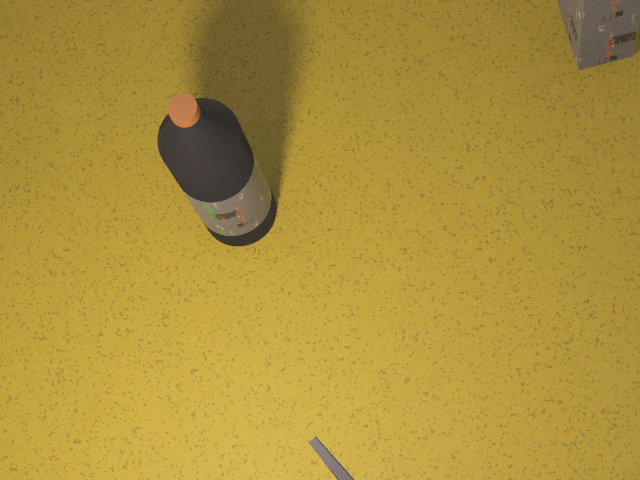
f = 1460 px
- camera depth of the spot at (442,125): 1.73 m
- camera depth of the spot at (597,28): 1.63 m
- farther-by the spot at (10,239) vs the bottle near (216,169): 0.26 m
- distance between the spot at (442,125) and the bottle near (216,169): 0.35 m
- the spot at (570,33) observed depth: 1.72 m
- the spot at (634,23) distance from viewpoint: 1.64 m
- distance from camera to the spot at (629,35): 1.67 m
- the spot at (391,320) distance from lens: 1.66 m
